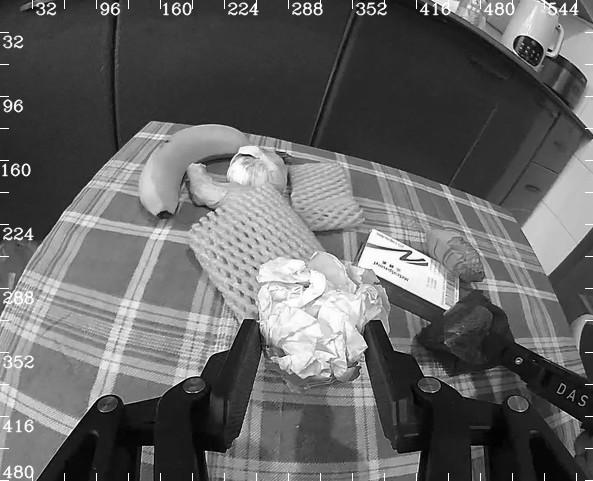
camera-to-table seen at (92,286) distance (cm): 17.1
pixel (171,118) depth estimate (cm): 45.9
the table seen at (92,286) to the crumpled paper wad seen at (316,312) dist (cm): 16.0
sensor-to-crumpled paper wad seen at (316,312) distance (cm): 11.0
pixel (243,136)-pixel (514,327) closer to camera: pixel (514,327)
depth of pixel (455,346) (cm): 16.6
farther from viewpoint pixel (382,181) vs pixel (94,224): pixel (382,181)
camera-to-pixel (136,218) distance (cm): 22.2
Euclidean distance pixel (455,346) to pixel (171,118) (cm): 51.6
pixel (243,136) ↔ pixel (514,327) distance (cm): 33.7
